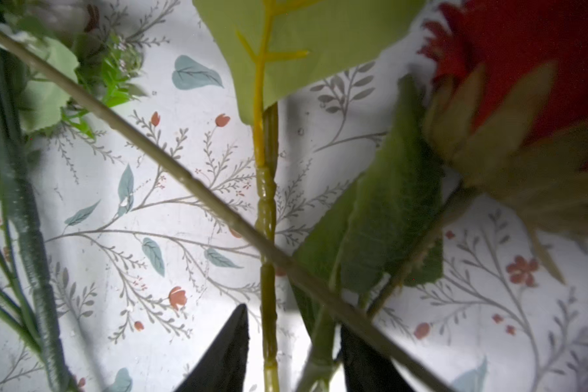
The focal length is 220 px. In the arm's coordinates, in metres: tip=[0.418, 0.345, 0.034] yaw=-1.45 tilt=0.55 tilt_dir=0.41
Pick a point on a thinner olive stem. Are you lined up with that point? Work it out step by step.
Thinner olive stem: pixel (354, 319)
Going straight down, the gripper lands at: (296, 309)
Gap right in the image ≈ 0.025 m
Gap up in the image ≈ 0.006 m, after correcting for the viewing angle (in raw pixels, the point is below the landing spot)
Image right, in the arm's axes = (cos(yaw), sin(yaw)) = (cos(-1.45), sin(-1.45)) = (0.121, -0.993)
Image up, in the arm's axes = (-sin(yaw), cos(yaw)) = (0.993, 0.121)
Move = gap right × image right + gap up × image up = 0.025 × (0.121, -0.993) + 0.006 × (0.993, 0.121) = (0.009, -0.024) m
Target = tip + move = (0.418, 0.345) + (0.009, -0.024) = (0.427, 0.321) m
Distance to move = √(0.009² + (-0.024)²) = 0.026 m
Lined up (within 0.02 m)? 0.026 ≥ 0.02, so no
